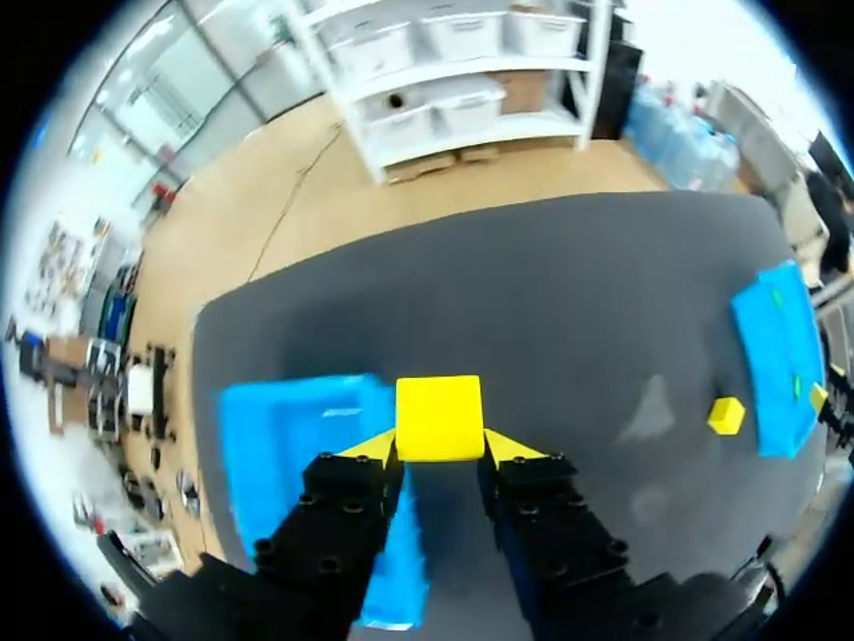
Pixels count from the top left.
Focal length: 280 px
[request] A card covers exactly one half of the image, right or left. Which half must it be if the part of the blue plastic bin at <276, 426> is hidden?
[reply] left
[request] If a crop mistakenly cut the part of the blue plastic bin at <276, 426> out of the photo, which half was kept, left or right?
[reply] right
